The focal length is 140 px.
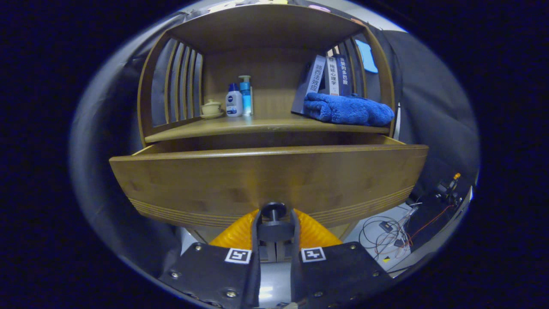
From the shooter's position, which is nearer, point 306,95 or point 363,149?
point 363,149

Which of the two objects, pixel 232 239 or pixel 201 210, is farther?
pixel 201 210

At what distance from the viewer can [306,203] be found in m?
0.147

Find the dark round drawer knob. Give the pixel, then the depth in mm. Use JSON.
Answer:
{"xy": [274, 210], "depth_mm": 136}

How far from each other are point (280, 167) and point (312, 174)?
1.29 inches

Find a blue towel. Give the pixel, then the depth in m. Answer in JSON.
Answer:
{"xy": [347, 109], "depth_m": 0.202}

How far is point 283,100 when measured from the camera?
507mm

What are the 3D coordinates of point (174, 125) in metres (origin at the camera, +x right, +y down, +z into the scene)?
(-0.286, -0.111, 0.301)

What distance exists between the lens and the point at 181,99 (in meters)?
0.315

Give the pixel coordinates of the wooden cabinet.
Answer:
(148, 98)

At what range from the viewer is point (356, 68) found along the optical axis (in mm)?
280

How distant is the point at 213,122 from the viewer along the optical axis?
12.01 inches

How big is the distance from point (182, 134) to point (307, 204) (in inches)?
9.08

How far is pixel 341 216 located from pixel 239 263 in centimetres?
15.3

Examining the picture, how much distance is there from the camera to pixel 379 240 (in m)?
0.646

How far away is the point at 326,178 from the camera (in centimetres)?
13.7

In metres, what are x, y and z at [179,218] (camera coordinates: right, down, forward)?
(-0.139, 0.094, 0.145)

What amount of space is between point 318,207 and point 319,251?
3.50 inches

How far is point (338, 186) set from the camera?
14.3cm

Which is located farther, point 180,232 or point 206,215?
point 180,232

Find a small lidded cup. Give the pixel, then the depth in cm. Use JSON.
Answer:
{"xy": [211, 107], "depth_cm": 40.4}
